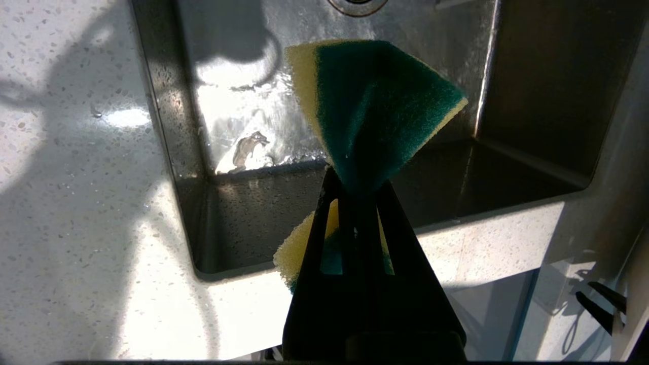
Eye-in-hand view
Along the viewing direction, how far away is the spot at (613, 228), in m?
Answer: 0.463 m.
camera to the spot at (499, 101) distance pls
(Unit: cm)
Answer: 54.5 cm.
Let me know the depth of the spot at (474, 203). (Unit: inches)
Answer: 16.5 in.
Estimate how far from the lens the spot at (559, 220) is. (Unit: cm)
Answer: 42.4 cm.
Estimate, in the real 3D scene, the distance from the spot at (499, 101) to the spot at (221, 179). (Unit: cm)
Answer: 46.8 cm.
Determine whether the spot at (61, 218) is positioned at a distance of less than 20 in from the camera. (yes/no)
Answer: Yes.
